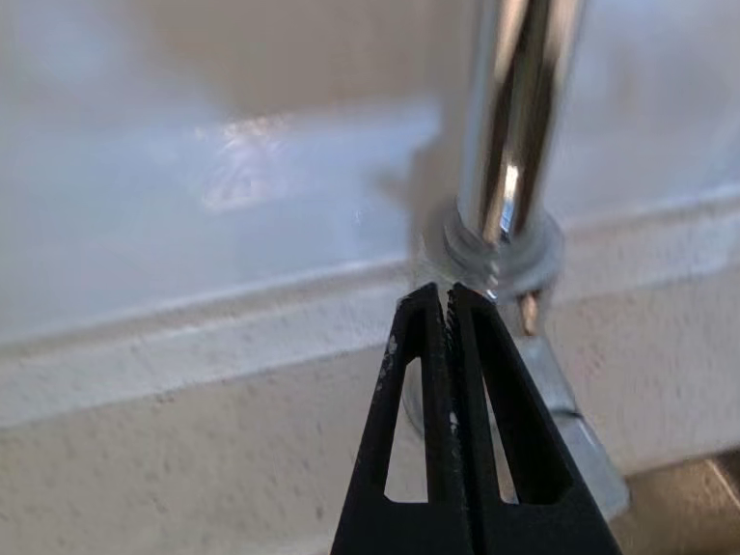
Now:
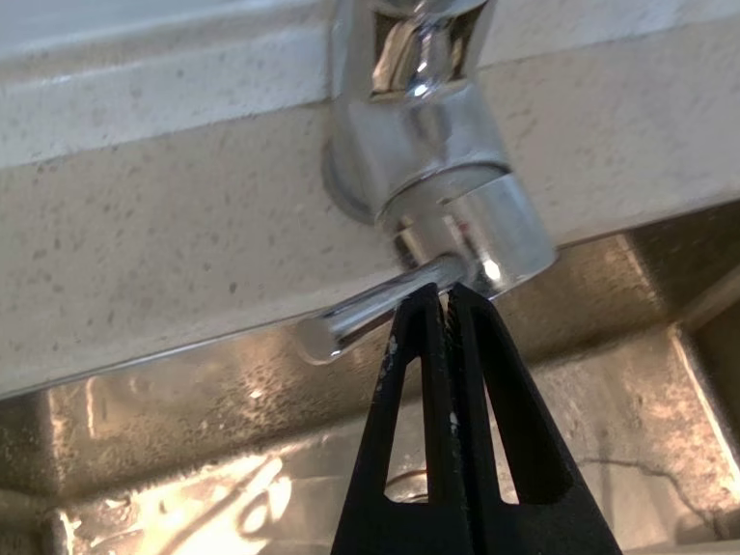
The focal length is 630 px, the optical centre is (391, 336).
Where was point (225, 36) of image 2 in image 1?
[326, 294]
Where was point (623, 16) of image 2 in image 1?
[679, 261]
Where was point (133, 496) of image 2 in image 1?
out of view
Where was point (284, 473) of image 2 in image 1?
out of view
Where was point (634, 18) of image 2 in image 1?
[689, 262]
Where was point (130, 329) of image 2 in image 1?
[223, 551]
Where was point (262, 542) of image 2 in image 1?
out of view
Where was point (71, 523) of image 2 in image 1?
out of view
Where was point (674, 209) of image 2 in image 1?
out of view
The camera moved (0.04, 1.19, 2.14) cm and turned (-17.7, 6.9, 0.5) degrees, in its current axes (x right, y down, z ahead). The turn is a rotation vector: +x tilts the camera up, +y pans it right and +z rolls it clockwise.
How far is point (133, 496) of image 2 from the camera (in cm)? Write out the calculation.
Match in image 1: out of view, so can't triangulate
Depth ≈ 44.5 cm
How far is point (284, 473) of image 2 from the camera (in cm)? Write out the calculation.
Match in image 1: out of view, so can't triangulate
Depth ≈ 45.9 cm
